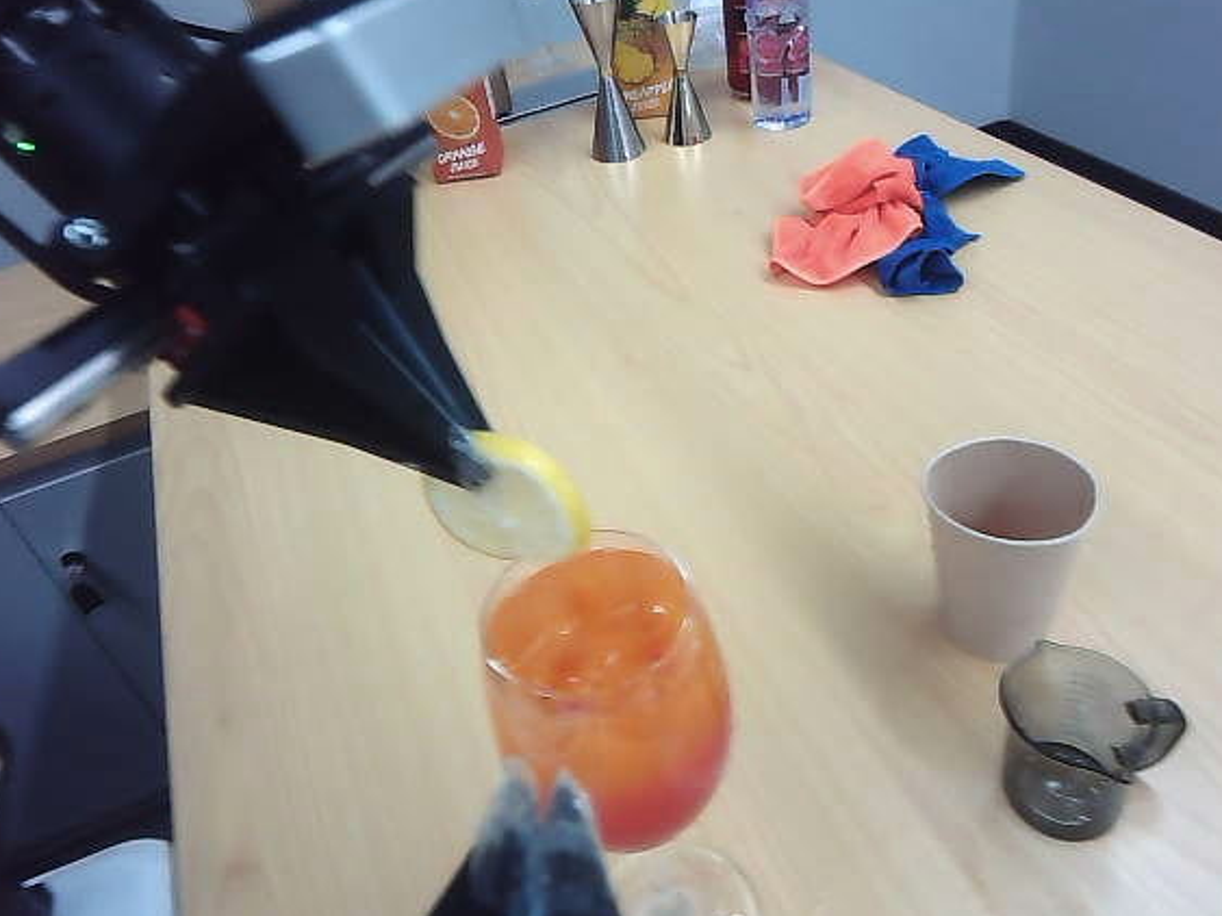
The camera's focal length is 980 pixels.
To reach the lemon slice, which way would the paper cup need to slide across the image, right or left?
Left.
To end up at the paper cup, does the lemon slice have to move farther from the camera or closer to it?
Farther.
